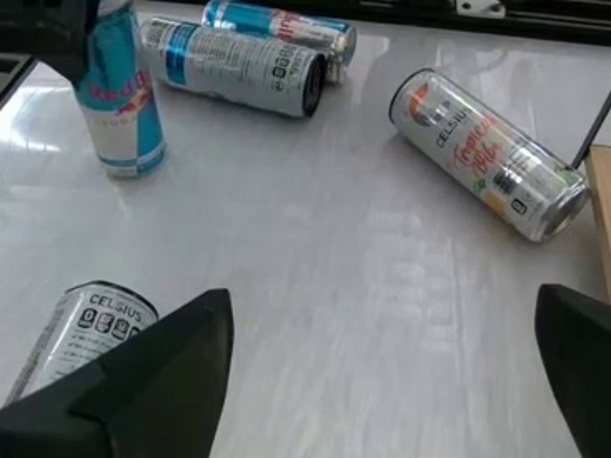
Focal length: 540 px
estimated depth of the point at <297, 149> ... 44.5 cm
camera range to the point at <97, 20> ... 32.7 cm
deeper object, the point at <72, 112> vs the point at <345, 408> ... the point at <72, 112>
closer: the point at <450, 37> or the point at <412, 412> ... the point at <412, 412>
